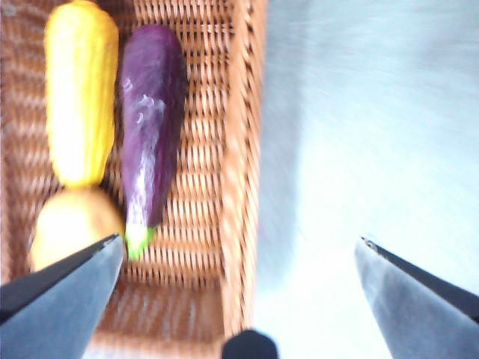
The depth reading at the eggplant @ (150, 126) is nine inches.
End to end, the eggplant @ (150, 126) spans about five inches.
